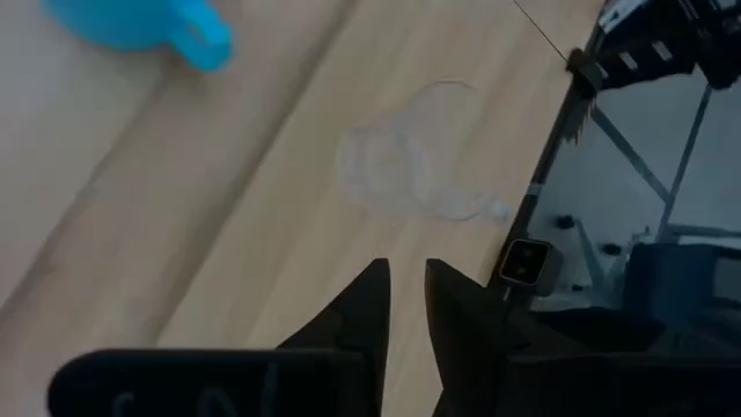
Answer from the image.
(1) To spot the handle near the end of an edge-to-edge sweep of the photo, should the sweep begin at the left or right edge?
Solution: Right
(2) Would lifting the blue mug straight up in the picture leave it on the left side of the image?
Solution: Yes
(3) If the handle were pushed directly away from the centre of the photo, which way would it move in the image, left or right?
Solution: Left
